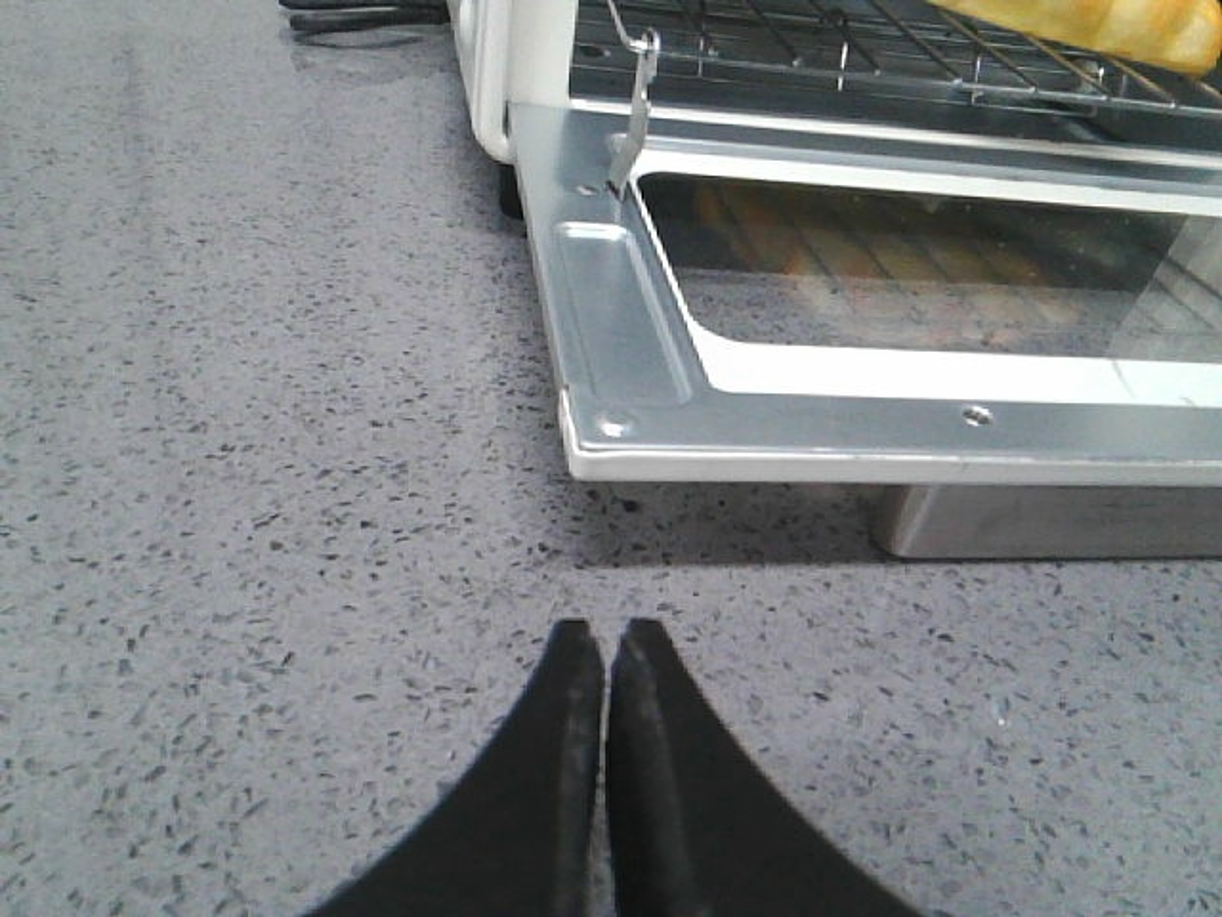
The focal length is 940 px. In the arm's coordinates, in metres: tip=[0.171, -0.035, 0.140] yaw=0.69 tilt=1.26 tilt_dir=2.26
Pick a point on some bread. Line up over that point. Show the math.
Bread: pixel (1165, 33)
Going straight down, the gripper lands at: (594, 860)
Offset right in the image ≈ 0.167 m
Offset up in the image ≈ 0.227 m
Image right, in the arm's axes = (cos(yaw), sin(yaw)) = (cos(0.69), sin(0.69)) = (0.771, 0.637)
Image up, in the arm's axes = (-sin(yaw), cos(yaw)) = (-0.637, 0.771)
Move = offset right × image right + offset up × image up = 0.167 × (0.771, 0.637) + 0.227 × (-0.637, 0.771) = (-0.016, 0.281) m
Target = tip + move = (0.171, -0.035) + (-0.016, 0.281) = (0.155, 0.246) m
Distance to move = √((-0.016)² + 0.281²) = 0.281 m
Already lined up (within 0.02 m)? 0.281 ≥ 0.02, so no
